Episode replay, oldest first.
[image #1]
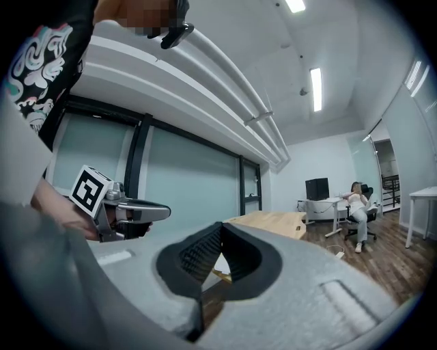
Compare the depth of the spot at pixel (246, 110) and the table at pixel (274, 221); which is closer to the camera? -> The table at pixel (274, 221)
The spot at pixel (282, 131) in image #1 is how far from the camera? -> 11.0 ft
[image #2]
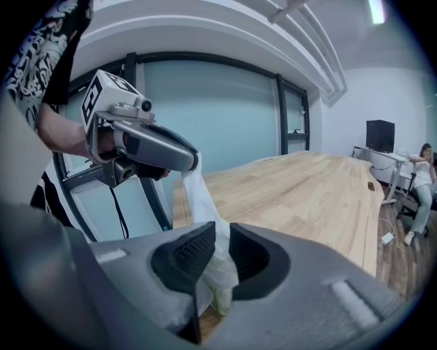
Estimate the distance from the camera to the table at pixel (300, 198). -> 0.9 ft
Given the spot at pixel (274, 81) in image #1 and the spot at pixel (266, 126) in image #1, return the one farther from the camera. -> The spot at pixel (266, 126) in image #1
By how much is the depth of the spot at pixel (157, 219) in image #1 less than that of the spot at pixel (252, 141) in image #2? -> 3.3 ft
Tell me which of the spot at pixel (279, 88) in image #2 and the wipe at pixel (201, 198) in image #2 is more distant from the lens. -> The spot at pixel (279, 88) in image #2
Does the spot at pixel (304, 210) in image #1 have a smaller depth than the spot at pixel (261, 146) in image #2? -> No
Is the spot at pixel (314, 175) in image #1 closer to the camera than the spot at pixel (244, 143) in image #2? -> No
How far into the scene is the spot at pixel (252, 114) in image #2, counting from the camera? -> 3.6 ft
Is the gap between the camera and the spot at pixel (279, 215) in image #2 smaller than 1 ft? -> Yes
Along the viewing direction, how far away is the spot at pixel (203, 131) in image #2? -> 3.0 ft
